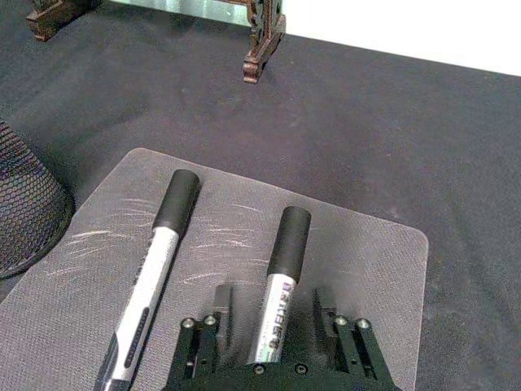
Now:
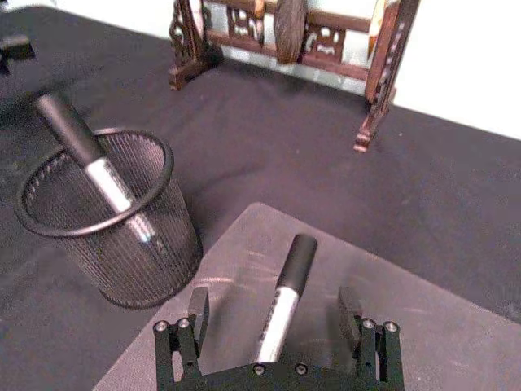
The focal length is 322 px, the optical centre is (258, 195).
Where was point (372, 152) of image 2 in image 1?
[263, 83]
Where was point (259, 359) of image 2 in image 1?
[131, 305]
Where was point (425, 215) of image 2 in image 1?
[315, 137]
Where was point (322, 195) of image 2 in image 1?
[209, 131]
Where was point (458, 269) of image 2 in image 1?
[346, 183]
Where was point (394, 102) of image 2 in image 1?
[285, 31]
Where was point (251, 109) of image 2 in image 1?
[133, 52]
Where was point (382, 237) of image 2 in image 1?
[271, 164]
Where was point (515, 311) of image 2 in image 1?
[397, 213]
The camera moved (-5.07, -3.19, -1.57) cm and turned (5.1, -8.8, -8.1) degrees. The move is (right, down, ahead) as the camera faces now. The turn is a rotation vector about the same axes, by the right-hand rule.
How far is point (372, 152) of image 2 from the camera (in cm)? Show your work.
In image 1: (263, 83)
Lens distortion: small
Corrected for the turn = (263, 83) rotated by (-5.1, 8.8, 8.1) degrees = (326, 118)
Parallax in x = 326 − 372 = -46 px
Pixels from centre = 326 − 258 = 68 px
Depth = (focal length × move right − pixels from centre × move ahead) ÷ parallax = (322 × (-5.07) − 68 × (-1.57)) ÷ (-46) = (-1632.54 − (-106.76)) ÷ (-46) = -1525.78 ÷ (-46) = 33.2 cm
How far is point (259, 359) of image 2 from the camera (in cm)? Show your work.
In image 1: (131, 305)
Lens distortion: small
Corrected for the turn = (131, 305) rotated by (-5.1, 8.8, 8.1) degrees = (166, 316)
Parallax in x = 166 − 259 = -93 px
Pixels from centre = 166 − 258 = -92 px
Depth = (focal length × move right − pixels from centre × move ahead) ÷ parallax = (322 × (-5.07) − (-92) × (-1.57)) ÷ (-93) = (-1632.54 − 144.44) ÷ (-93) = -1776.98 ÷ (-93) = 19.1 cm
